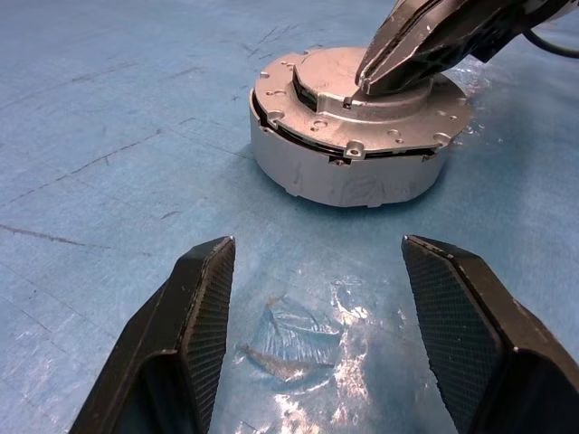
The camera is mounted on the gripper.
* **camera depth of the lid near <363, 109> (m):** 0.14
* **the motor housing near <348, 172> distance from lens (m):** 0.14
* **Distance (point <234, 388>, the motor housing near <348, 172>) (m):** 0.08
